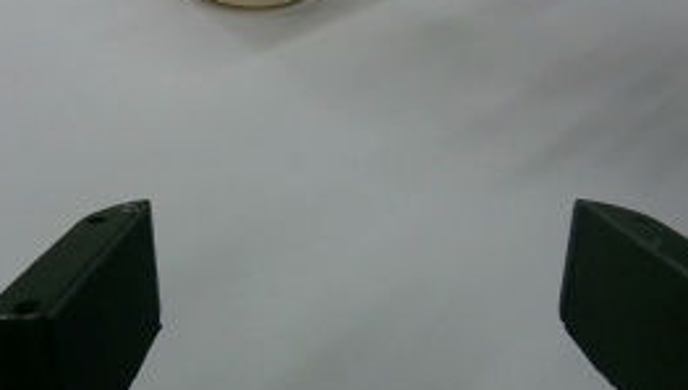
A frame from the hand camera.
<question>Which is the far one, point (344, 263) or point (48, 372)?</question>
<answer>Point (344, 263).</answer>
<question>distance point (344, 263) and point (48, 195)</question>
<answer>12.6 cm.</answer>
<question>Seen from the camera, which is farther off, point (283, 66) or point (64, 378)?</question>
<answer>Point (283, 66).</answer>
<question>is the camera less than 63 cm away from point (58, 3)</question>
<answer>Yes.</answer>
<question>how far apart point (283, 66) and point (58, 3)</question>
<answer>14.2 cm.</answer>
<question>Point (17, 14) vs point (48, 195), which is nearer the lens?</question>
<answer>Point (48, 195).</answer>
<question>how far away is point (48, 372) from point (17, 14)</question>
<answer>31.5 cm.</answer>
